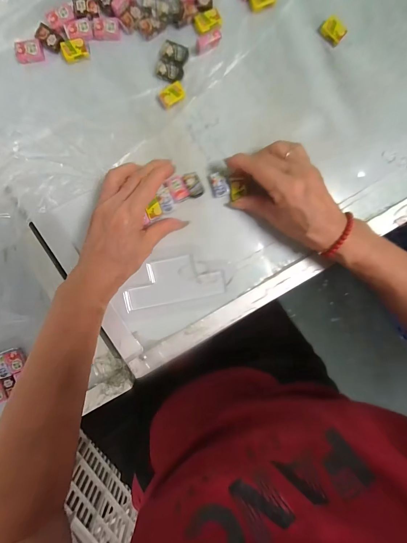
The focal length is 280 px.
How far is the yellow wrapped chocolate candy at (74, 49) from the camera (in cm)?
29.1
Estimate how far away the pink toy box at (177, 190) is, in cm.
31.2
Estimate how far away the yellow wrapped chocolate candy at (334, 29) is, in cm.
30.1
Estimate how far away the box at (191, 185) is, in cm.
31.2
